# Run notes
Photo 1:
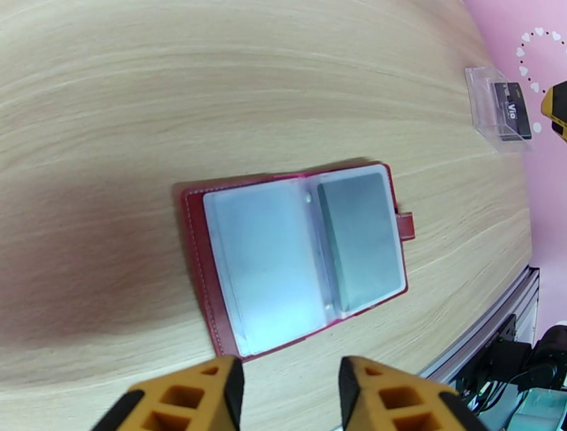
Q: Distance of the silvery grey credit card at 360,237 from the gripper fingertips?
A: approximately 12.1 cm
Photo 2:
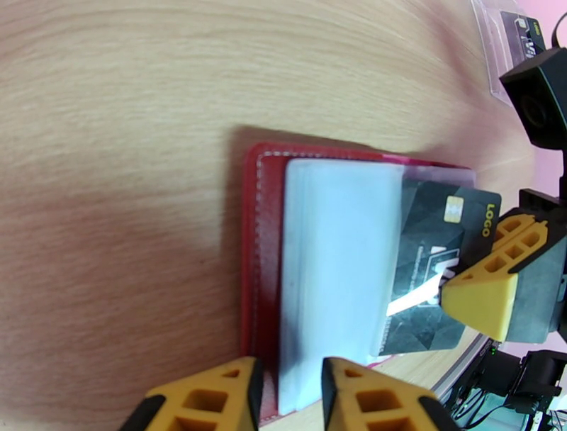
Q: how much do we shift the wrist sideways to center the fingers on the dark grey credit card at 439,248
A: right 6.6 cm
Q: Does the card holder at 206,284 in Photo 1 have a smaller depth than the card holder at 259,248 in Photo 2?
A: no
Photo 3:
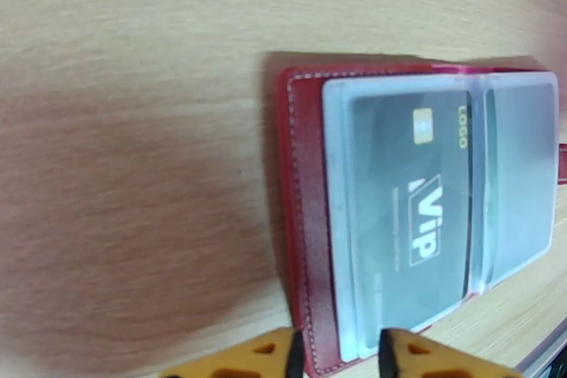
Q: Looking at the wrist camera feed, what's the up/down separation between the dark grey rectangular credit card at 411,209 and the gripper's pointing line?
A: up 1.7 cm
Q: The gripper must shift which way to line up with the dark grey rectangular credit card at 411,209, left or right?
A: right
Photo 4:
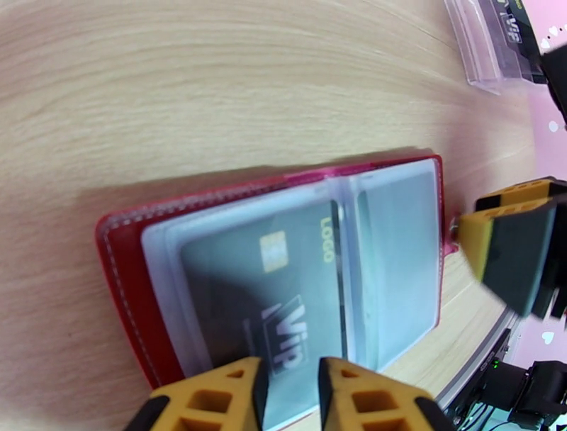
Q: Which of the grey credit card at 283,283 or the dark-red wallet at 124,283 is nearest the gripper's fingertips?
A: the grey credit card
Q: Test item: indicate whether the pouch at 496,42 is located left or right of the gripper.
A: right
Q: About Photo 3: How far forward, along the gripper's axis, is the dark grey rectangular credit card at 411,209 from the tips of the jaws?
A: approximately 3.8 cm
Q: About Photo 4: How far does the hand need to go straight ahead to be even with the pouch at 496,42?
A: approximately 15.1 cm
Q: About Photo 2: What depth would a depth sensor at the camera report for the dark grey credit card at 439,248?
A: approximately 11.9 cm
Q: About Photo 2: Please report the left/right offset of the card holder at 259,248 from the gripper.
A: left 1.0 cm
